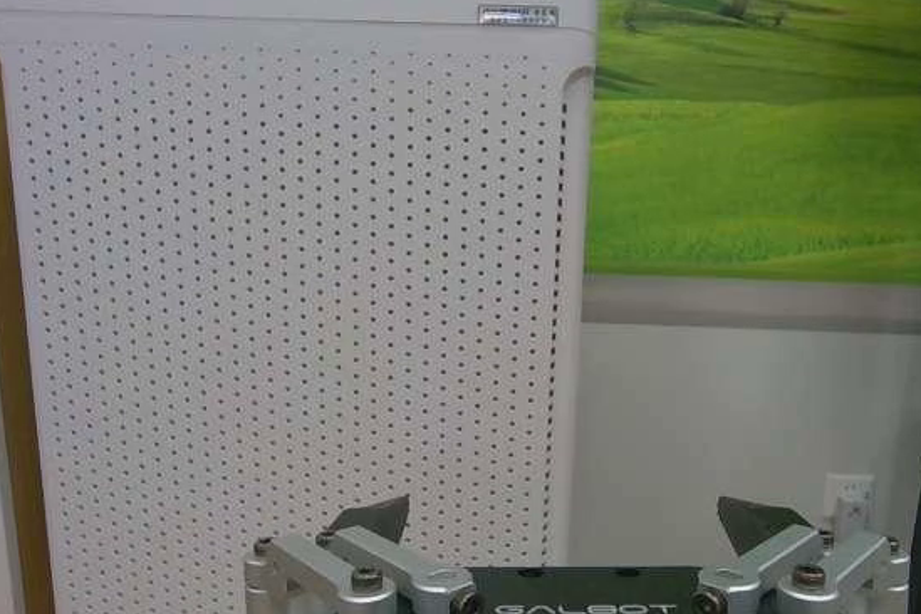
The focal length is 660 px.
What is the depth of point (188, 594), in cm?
69.7
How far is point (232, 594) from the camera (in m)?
0.69
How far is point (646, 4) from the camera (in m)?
1.05
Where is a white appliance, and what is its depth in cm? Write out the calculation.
Location: (296, 351)
Edge pixels: (32, 357), (577, 357)
Size in pixels = 577 − 32 = 545 px
Actual size ≈ 54.2 cm
Depth = focal length × actual size ÷ size in pixels = 660 × 54.2 ÷ 545 = 65.6 cm
